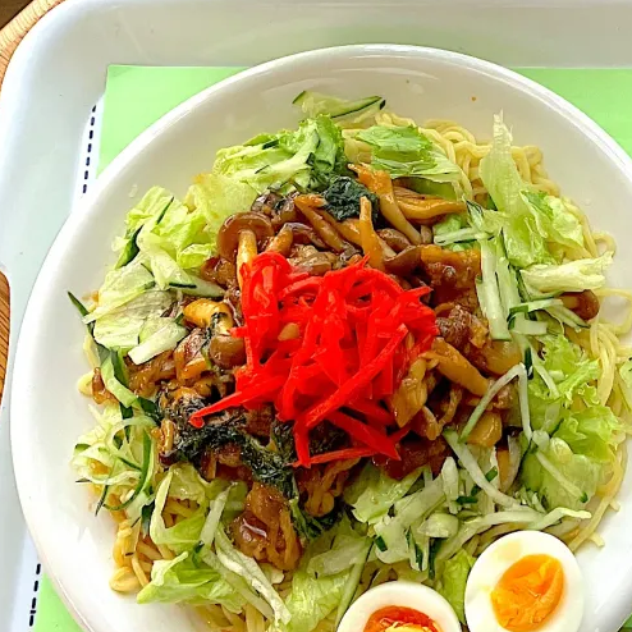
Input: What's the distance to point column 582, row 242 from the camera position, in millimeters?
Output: Around 618 millimeters.
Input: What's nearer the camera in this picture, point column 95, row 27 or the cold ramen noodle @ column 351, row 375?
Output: The cold ramen noodle @ column 351, row 375, by the look of it.
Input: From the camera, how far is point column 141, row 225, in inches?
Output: About 24.0 inches.
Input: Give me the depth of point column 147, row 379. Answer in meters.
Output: Approximately 0.588 meters.
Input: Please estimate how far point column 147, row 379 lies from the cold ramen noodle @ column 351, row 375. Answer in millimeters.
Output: Estimated: 87 millimeters.
